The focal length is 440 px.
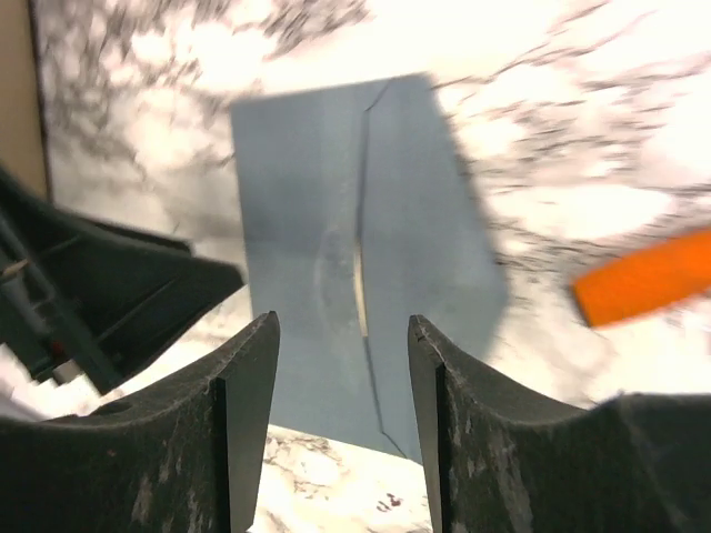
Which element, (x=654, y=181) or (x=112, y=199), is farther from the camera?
(x=112, y=199)

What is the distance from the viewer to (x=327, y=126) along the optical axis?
0.245 m

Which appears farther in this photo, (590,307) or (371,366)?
(371,366)

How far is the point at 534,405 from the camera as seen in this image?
7.4 centimetres

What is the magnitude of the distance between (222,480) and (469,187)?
0.174m

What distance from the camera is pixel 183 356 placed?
13.64 inches

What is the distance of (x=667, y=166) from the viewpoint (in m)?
0.178

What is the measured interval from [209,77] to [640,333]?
282 mm

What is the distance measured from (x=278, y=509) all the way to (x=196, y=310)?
20.5 centimetres

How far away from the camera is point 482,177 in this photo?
21.3cm

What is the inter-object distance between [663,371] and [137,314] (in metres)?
0.240

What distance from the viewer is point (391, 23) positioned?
0.217 metres

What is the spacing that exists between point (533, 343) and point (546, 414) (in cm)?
16.4

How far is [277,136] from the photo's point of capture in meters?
0.262

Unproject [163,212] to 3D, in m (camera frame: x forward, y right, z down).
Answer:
(0.320, -0.144, -0.042)

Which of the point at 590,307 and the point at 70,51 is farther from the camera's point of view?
the point at 70,51

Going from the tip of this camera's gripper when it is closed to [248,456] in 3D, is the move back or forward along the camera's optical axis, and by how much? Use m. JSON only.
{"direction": "back", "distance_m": 0.039}

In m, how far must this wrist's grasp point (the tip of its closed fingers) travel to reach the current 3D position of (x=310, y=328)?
0.135

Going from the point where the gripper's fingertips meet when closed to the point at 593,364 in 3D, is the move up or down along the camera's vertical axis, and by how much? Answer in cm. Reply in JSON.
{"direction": "down", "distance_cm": 2.6}

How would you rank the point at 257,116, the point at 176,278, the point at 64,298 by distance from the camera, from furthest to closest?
the point at 257,116
the point at 176,278
the point at 64,298

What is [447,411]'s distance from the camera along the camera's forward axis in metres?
0.083

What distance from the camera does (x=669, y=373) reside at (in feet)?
0.638

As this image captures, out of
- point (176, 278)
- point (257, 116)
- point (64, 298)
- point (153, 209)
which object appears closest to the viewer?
point (64, 298)

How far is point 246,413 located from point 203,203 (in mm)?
224

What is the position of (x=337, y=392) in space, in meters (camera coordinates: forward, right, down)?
(0.282, -0.014, 0.080)

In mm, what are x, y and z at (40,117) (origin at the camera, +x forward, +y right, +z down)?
(363, -268, -129)

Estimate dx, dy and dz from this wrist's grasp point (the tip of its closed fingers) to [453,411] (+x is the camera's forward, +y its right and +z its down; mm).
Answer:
(-72, 23, 6)
